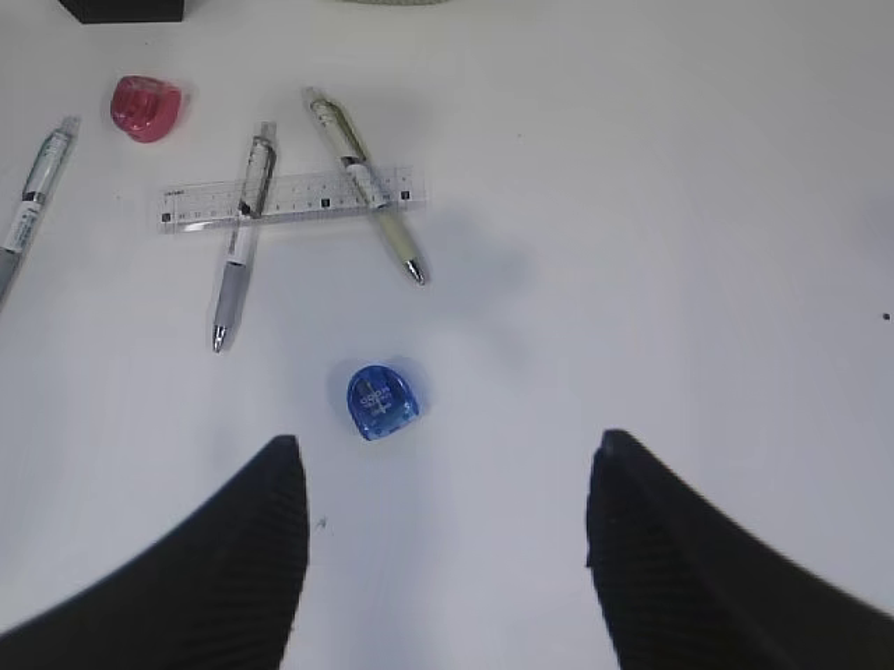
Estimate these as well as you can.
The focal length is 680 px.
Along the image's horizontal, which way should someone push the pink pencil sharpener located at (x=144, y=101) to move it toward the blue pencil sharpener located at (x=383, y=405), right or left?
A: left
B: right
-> B: right
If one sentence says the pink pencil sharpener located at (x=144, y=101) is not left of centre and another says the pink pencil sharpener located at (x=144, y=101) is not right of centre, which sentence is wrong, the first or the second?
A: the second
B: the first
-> B: the first
